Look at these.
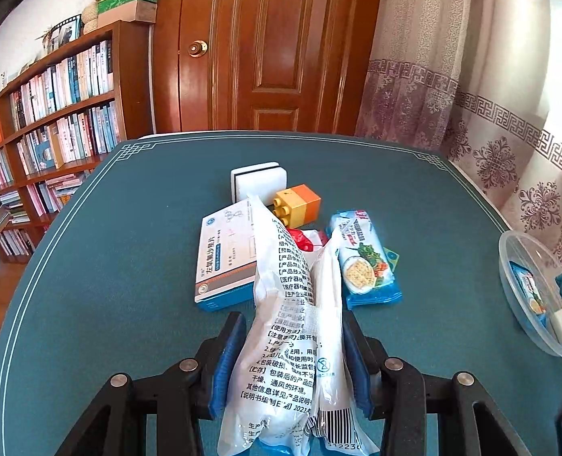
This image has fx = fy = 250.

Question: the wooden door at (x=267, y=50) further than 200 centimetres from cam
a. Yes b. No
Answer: b.

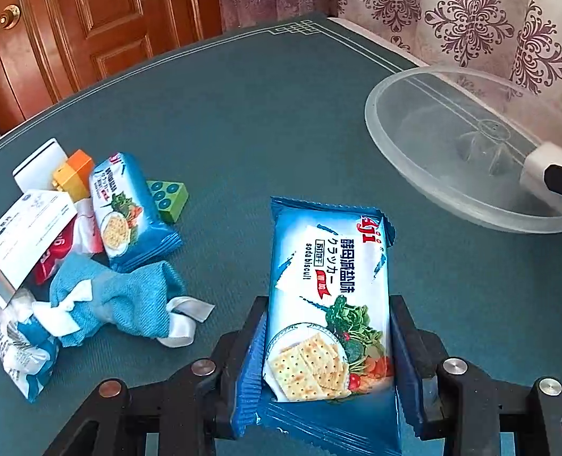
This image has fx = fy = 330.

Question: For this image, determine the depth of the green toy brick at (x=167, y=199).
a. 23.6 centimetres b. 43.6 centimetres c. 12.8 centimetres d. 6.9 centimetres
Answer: a.

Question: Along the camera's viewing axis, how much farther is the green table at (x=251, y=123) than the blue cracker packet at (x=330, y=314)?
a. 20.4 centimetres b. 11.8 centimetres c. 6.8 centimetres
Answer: a.

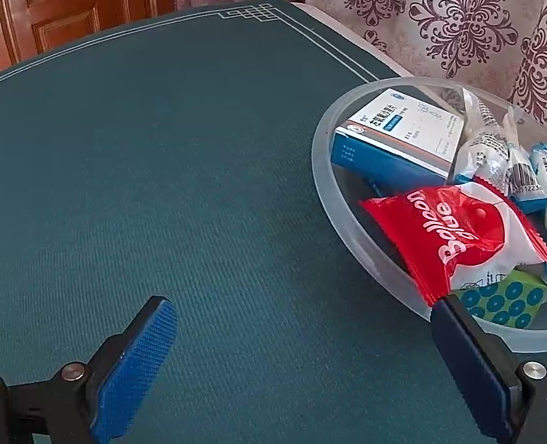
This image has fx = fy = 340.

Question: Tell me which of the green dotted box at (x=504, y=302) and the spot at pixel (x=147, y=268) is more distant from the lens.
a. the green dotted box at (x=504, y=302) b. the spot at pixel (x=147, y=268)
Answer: b.

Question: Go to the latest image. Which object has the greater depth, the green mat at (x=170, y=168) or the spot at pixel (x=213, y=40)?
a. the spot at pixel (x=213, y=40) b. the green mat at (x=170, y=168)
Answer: a.

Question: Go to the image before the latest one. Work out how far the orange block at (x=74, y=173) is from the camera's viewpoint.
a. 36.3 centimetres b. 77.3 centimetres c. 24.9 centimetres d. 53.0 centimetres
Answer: c.

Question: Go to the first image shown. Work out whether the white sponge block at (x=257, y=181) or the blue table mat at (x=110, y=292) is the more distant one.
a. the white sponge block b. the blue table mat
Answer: a.

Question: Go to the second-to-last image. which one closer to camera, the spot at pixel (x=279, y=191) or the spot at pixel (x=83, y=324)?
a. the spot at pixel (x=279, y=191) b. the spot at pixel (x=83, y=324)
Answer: b.

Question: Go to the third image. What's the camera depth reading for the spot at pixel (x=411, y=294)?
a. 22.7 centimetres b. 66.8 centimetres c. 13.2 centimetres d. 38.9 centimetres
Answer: c.

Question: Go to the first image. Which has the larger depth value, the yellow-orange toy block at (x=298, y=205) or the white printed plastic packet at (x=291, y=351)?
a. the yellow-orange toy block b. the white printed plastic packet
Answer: a.

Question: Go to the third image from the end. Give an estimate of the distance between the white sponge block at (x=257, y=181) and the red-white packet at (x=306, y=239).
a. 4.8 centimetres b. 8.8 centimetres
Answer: b.

